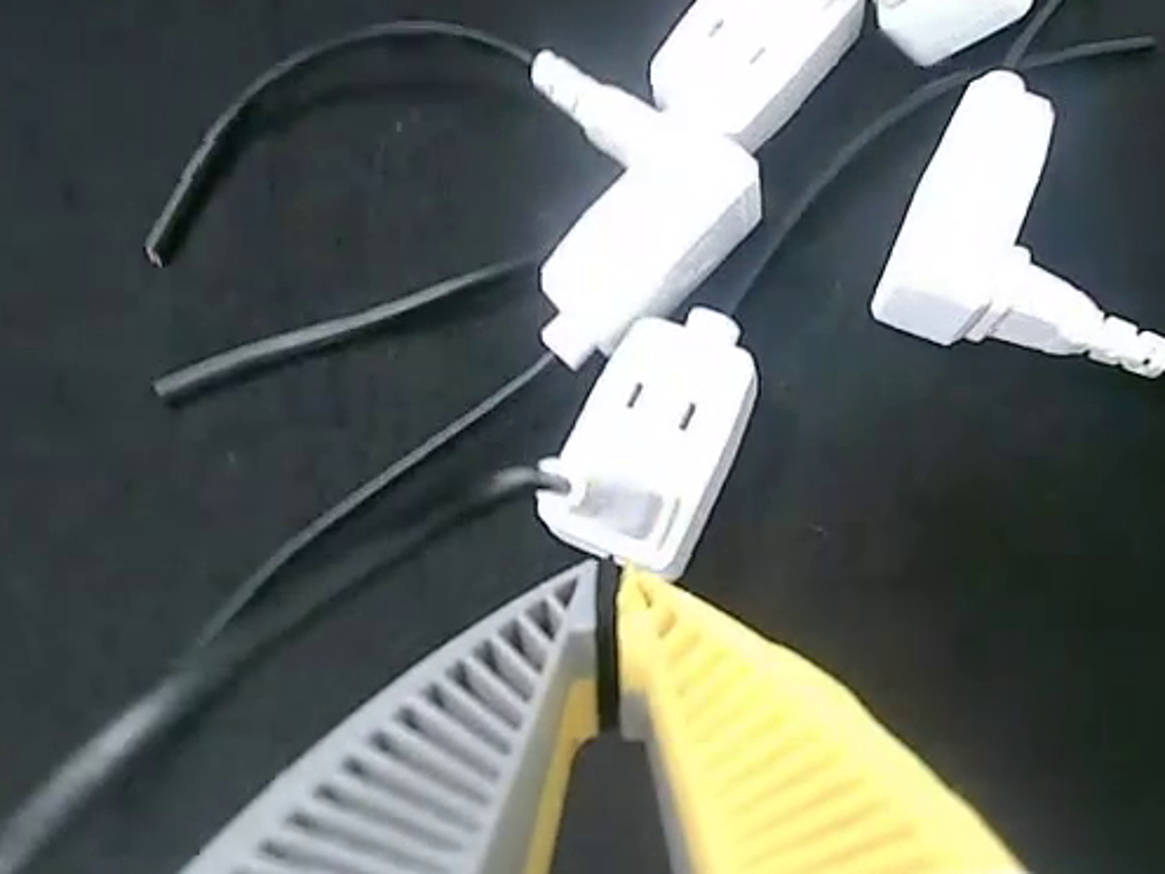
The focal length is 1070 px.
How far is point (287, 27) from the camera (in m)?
0.271
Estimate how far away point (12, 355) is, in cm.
24.9
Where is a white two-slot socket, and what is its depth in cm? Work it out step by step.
Pixel: (649, 431)
Edge pixels: (585, 403), (728, 468)
Size in the image = sqrt((728 - 585)**2 + (468 - 403)**2) = 157 px
True size ~ 3.2 cm
Depth = focal length * true size / size in the image = 1070 * 3.2 / 157 = 21.8 cm
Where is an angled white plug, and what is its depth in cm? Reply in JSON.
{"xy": [971, 233], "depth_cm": 21.0}
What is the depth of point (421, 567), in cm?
22.5
